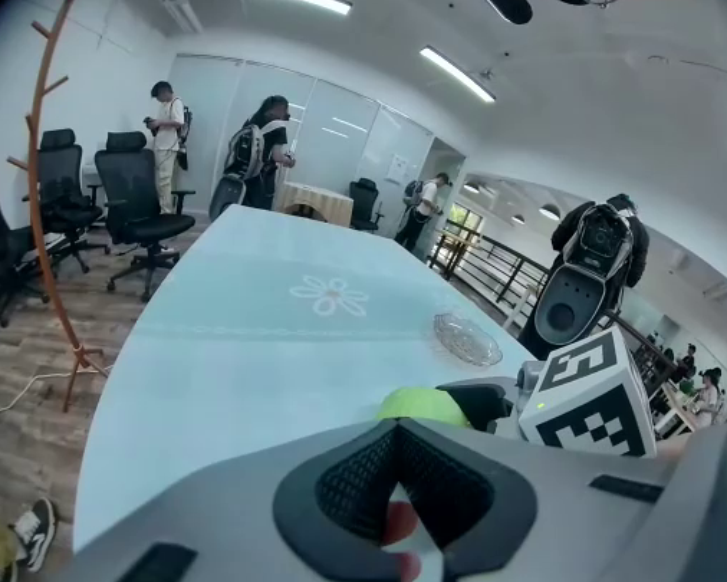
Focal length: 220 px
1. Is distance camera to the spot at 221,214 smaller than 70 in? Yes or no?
yes
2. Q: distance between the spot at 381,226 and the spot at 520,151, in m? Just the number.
2.891
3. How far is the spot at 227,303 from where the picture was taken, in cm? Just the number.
31.6
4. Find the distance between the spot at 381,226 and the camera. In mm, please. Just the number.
4122
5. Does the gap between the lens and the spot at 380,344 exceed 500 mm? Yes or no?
no
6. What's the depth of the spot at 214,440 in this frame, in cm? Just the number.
14.9
